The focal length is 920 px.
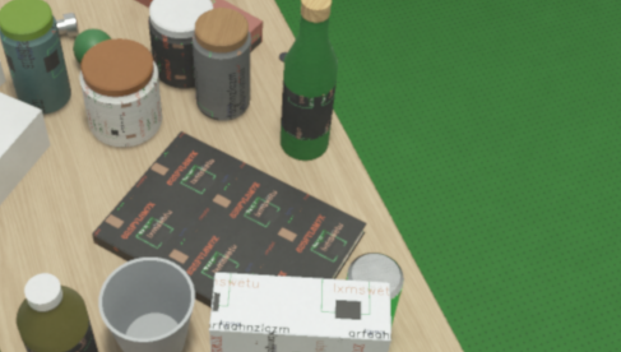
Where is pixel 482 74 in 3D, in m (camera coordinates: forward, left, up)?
(2.472, -0.463, 0.273)

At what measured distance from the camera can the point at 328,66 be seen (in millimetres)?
984

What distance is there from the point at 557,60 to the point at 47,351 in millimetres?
1984

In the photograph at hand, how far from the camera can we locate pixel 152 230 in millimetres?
1004

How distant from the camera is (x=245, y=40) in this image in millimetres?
1037

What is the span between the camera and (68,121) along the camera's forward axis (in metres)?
1.112

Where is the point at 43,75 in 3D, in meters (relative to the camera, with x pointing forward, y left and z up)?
(1.059, 0.310, 0.116)

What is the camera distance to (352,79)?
243.3 cm

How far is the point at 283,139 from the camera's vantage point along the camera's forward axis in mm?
1087

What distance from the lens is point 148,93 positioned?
1.039 meters

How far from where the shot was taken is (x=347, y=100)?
7.838 feet

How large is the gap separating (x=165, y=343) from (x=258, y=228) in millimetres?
191

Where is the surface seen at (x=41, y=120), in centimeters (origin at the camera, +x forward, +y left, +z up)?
(104.6, 30.8, 6.4)

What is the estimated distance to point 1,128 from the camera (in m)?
1.017
